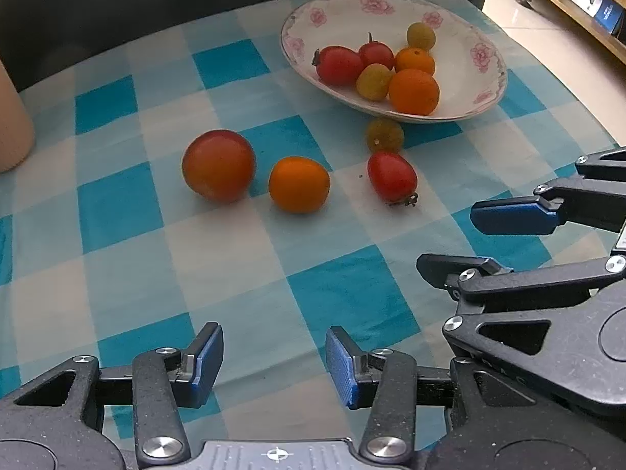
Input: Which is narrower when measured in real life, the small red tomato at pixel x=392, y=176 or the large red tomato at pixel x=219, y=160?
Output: small red tomato
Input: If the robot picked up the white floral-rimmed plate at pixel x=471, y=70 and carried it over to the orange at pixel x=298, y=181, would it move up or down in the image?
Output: down
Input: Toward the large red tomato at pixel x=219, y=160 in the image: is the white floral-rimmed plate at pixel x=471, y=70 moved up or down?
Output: down
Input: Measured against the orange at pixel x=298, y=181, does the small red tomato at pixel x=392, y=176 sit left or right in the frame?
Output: right
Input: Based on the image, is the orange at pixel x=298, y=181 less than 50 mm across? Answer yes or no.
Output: yes
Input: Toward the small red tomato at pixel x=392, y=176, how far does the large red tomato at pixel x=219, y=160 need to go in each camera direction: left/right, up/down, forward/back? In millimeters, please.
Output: right: 100, down: 7, forward: 7
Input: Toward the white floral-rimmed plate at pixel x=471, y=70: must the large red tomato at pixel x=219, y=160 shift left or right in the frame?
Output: right
